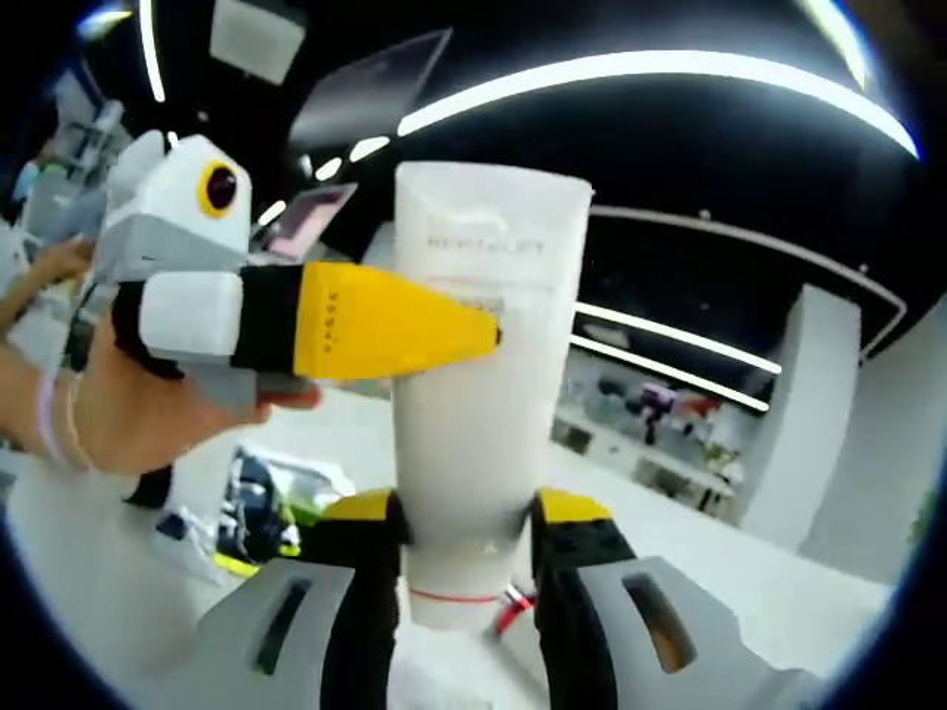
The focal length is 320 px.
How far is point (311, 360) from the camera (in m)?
0.06
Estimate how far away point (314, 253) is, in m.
4.59
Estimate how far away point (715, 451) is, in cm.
329.2
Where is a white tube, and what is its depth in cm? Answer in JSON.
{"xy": [491, 235], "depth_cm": 7.1}
